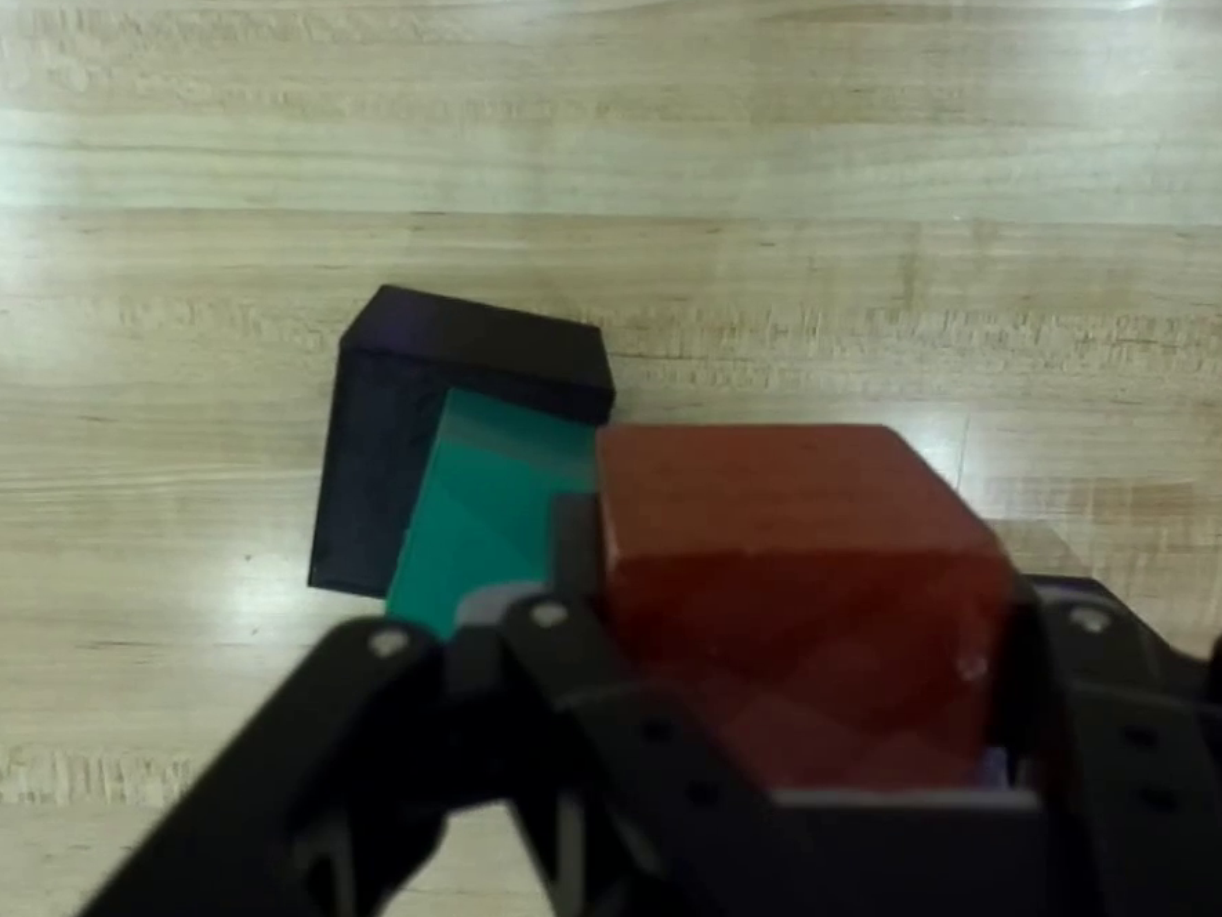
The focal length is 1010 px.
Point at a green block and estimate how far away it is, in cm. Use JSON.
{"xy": [492, 492], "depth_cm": 20.0}
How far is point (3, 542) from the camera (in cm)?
32.7
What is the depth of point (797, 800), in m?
0.096
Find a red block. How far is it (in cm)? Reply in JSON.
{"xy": [794, 532], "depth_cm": 13.2}
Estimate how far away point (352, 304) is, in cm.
30.1
